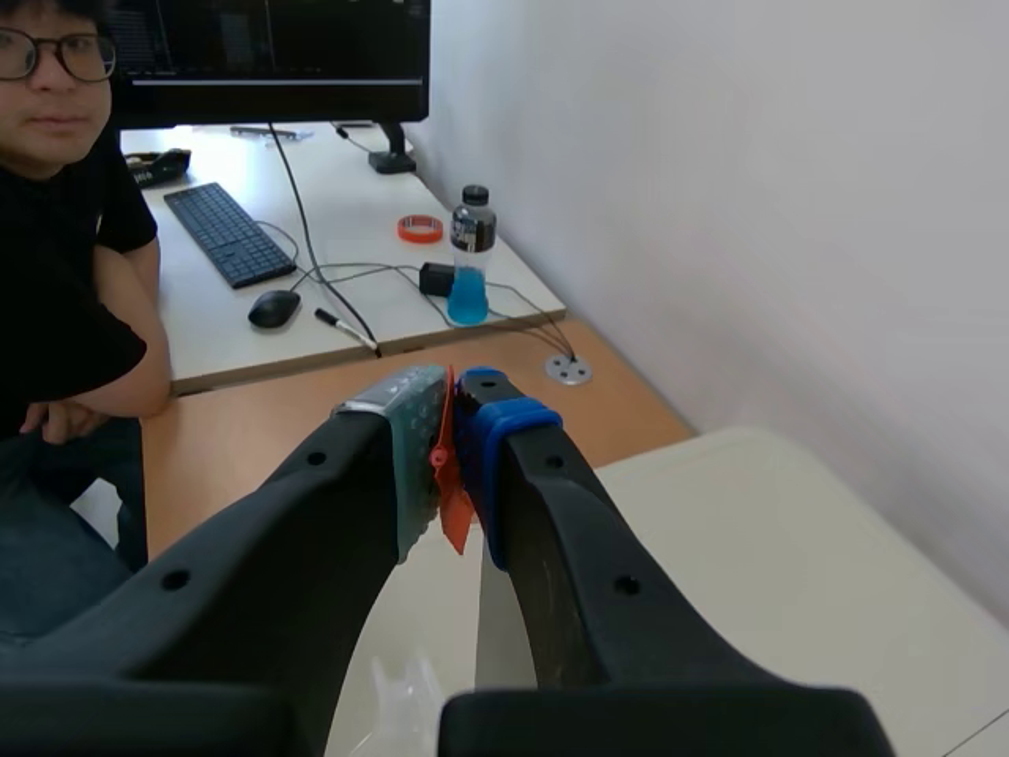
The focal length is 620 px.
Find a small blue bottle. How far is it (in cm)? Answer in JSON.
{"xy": [475, 221], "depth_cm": 91.2}
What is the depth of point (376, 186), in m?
1.411
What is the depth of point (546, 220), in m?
1.130
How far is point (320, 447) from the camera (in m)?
0.093
